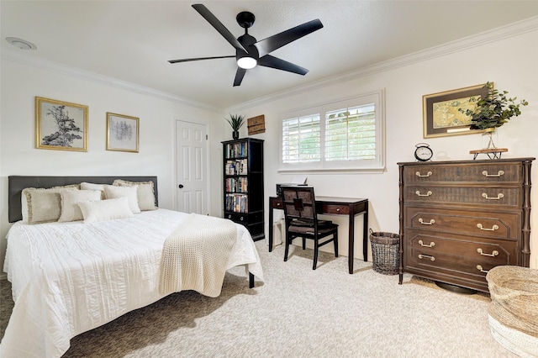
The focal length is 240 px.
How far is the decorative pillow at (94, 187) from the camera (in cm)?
296.5
